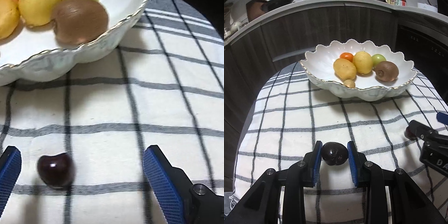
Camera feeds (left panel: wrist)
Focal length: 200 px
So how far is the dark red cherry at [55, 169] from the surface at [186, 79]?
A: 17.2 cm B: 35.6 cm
A: 17.2 cm

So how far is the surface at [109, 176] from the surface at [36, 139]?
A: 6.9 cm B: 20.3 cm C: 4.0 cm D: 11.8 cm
A: 6.9 cm

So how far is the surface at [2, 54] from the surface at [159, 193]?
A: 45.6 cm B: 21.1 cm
B: 21.1 cm

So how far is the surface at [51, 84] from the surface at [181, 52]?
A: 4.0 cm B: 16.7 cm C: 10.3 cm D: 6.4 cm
B: 16.7 cm

